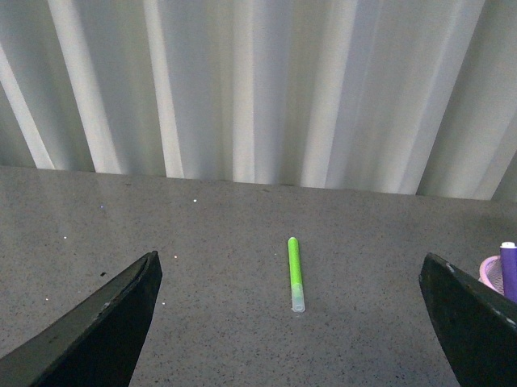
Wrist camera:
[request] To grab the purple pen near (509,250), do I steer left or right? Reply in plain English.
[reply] To line up with the purple pen near (509,250), the gripper must shift right.
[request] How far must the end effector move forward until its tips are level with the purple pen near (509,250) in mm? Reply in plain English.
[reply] Ignoring sideways offset, the purple pen near (509,250) is ahead of the fingertips along the gripper's axis by 198 millimeters.
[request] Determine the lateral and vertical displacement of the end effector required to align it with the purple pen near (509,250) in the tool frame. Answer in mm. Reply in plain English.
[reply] Aligning the claw with the purple pen near (509,250) in the gripper's frame takes 269 millimeters to the right and 157 millimeters down.
